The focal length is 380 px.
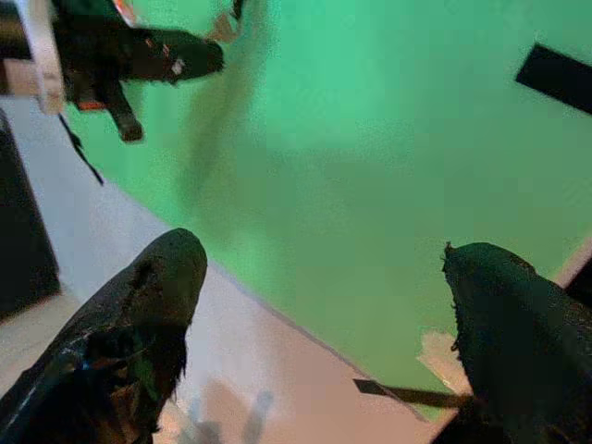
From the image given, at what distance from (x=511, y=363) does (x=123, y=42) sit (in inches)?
9.38

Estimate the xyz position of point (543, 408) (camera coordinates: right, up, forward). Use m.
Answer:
(0.042, -0.032, 0.063)

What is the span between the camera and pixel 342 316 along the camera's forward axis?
0.338m

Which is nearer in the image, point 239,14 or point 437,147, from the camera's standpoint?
point 437,147

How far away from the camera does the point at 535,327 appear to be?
0.214 ft

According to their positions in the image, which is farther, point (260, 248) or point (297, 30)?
point (260, 248)

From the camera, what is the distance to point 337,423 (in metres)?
0.417

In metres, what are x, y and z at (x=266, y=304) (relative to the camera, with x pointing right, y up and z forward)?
(-0.032, -0.094, 0.403)

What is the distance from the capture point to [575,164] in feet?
0.613

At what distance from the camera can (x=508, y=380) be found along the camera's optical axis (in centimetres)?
7.2

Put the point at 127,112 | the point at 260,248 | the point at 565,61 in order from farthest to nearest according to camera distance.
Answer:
the point at 260,248
the point at 127,112
the point at 565,61

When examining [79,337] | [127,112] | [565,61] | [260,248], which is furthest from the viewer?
[260,248]

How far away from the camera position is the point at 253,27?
0.882 ft

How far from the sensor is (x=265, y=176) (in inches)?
12.71

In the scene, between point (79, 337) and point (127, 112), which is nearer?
point (79, 337)

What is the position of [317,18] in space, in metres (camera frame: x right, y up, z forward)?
(0.014, 0.126, 0.238)

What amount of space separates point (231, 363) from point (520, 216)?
429 millimetres

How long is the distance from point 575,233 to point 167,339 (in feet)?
0.712

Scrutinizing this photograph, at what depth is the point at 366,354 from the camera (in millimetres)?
340

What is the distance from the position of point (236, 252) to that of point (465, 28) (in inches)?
11.36

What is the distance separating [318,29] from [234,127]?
0.376ft

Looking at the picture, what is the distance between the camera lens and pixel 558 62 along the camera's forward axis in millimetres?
175

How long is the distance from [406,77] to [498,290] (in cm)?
17.5
